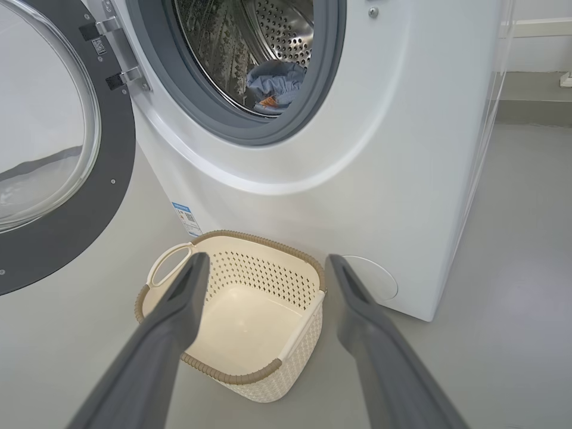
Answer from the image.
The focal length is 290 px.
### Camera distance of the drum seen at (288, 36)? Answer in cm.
57.8 cm.

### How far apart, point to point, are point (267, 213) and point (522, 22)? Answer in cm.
85.2 cm.

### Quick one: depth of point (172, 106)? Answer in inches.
18.6 in.

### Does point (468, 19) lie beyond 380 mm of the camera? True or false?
False.

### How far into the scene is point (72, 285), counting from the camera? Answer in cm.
70.6 cm.

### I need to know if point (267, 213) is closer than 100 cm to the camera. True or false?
True.

